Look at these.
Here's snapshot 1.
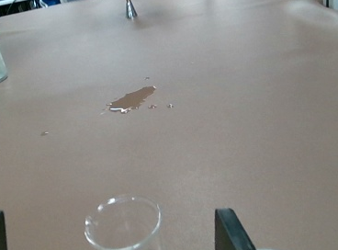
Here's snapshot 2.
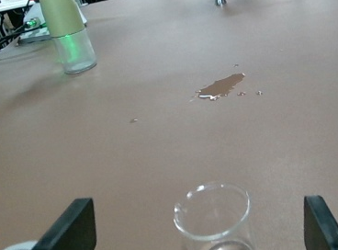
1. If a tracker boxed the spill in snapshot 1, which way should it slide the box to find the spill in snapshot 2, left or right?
Right
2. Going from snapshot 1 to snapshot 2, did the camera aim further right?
No
